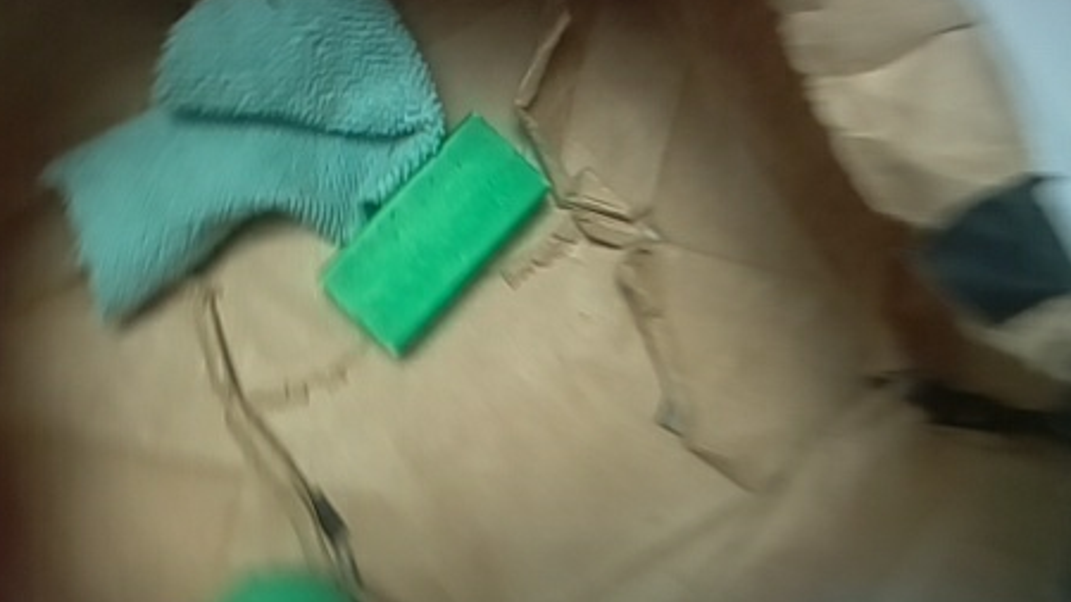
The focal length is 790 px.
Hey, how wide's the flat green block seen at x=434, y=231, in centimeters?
3 centimeters
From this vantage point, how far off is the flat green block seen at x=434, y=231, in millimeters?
204 millimeters
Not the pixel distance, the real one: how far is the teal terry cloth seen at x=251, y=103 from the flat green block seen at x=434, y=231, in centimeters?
5 centimeters
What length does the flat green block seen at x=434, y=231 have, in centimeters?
6 centimeters
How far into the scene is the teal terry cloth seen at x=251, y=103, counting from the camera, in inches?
7 inches
